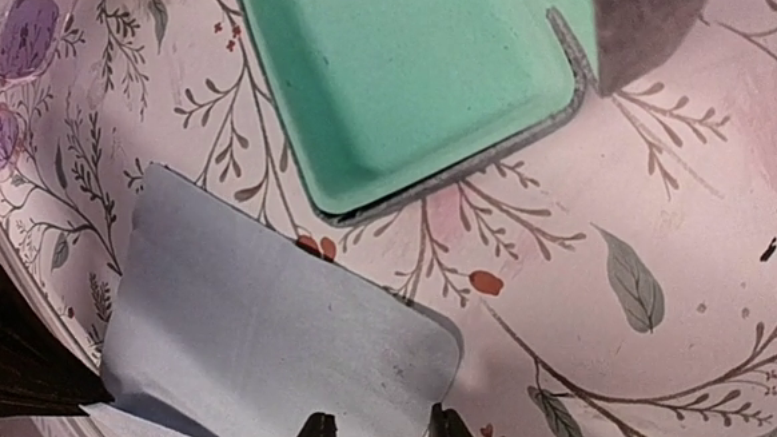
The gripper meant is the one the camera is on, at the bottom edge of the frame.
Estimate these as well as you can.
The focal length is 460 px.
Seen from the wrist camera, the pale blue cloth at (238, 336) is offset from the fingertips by 47 mm left.
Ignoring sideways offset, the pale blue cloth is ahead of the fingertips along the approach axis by 46 mm.
